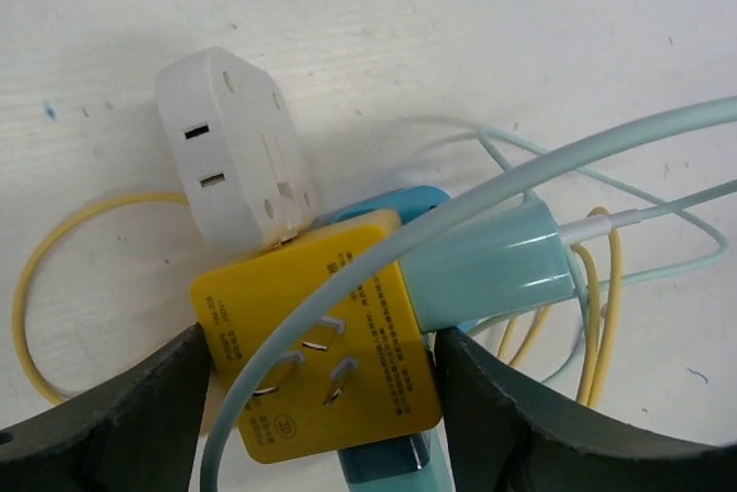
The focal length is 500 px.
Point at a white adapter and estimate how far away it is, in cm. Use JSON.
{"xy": [223, 110], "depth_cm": 12.2}
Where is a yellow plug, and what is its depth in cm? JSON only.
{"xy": [353, 385], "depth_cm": 13.1}
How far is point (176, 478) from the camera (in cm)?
10.9
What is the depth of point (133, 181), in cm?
17.8
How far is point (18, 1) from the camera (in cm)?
15.7
